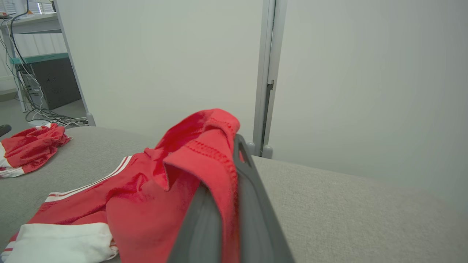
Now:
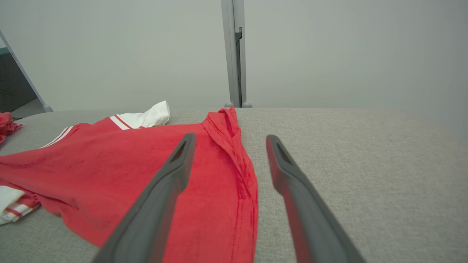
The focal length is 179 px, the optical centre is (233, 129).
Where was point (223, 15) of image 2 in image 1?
[259, 67]
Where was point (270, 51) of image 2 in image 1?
[297, 103]
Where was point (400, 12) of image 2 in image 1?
[432, 88]
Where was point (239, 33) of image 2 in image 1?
[271, 85]
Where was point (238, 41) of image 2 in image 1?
[269, 91]
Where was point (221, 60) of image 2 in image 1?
[250, 103]
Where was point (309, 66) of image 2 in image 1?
[334, 123]
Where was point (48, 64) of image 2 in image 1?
[100, 79]
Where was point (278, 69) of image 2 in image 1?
[303, 120]
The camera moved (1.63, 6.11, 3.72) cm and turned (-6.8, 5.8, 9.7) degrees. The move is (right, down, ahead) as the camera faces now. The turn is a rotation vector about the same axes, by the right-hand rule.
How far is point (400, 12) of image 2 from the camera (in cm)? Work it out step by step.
In image 1: (432, 88)
Lens distortion: too large to triangulate
Depth by eye: about 45.5 cm
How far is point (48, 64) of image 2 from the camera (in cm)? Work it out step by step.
In image 1: (100, 79)
Lens distortion: too large to triangulate
Depth by eye: about 72.5 cm
